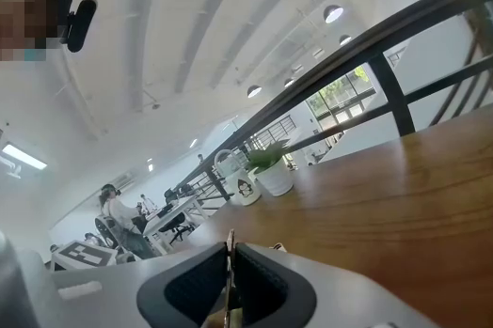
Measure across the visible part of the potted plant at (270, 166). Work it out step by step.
Physical size ≈ 14.5 cm
Edge pixels: (266, 148), (276, 195)
Size in the image = √((276 − 266)² + (195 − 148)²) = 48 px
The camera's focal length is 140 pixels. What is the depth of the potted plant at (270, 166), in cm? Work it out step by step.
Distance from the camera = focal length × physical size ÷ size in the image = 140 × 14.5 ÷ 48 = 42.3 cm
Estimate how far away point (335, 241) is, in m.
0.170
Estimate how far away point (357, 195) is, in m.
0.211
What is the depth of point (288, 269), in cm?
6.5
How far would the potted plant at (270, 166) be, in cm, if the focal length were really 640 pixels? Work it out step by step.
Distance from the camera = focal length × physical size ÷ size in the image = 640 × 14.5 ÷ 48 = 193.3 cm
